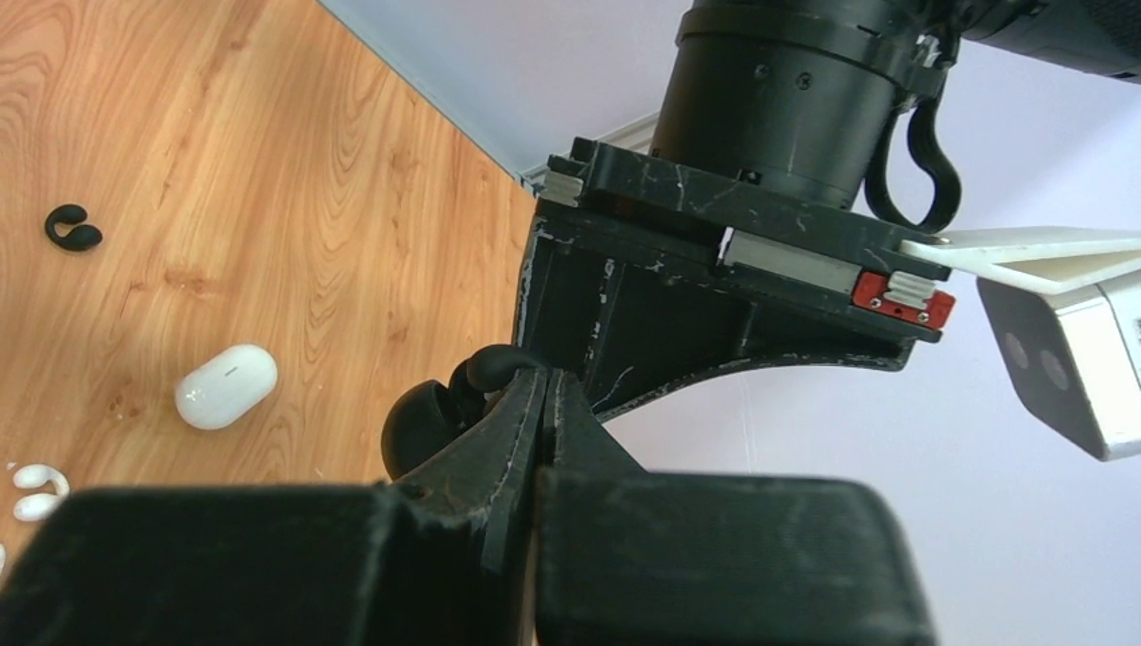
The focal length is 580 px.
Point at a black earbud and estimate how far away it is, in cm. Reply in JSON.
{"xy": [69, 214], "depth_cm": 33.1}
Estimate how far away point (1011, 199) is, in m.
0.528
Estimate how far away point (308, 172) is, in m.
0.493
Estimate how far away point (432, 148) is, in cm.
64.4
